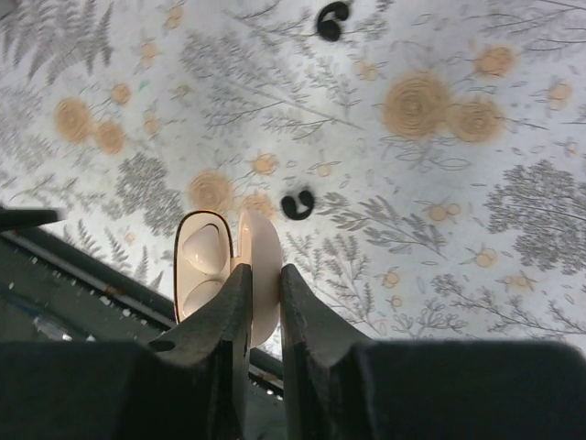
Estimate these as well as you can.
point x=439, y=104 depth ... 282 millimeters
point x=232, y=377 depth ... 73 millimeters
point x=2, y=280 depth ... 400 millimeters
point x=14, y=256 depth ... 390 millimeters
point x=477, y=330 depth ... 309 millimeters
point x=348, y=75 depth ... 290 millimeters
